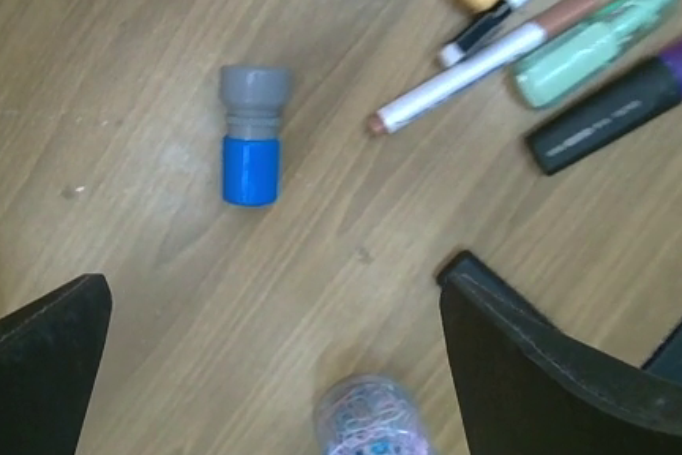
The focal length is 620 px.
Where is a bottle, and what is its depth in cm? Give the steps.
Position in the image: (564, 65)
Edge pixels: (584, 21), (611, 63)
Apparent size = √((611 - 584)² + (63 - 21)²) = 50 px
Physical size ≈ 2.4 cm
Distance = focal length × physical size / apparent size = 620 × 2.4 / 50 = 29.8 cm
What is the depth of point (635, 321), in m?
0.33
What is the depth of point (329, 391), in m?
0.34
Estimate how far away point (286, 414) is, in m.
0.34
